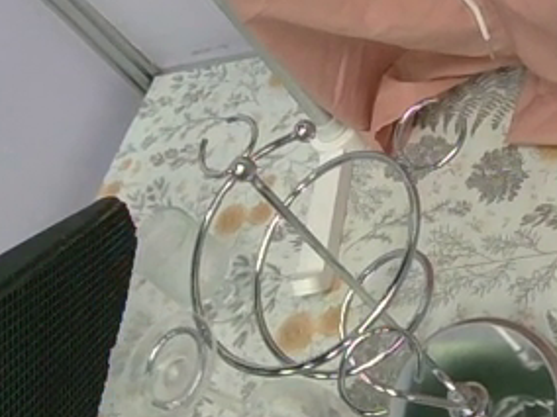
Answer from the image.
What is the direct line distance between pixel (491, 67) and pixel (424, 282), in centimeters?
around 21.9 cm
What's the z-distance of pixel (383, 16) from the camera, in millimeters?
around 710 mm
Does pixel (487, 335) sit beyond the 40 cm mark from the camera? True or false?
true
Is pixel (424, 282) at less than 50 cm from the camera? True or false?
false
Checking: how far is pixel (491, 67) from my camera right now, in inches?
around 30.9 in
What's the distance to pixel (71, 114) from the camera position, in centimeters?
around 112.6 cm
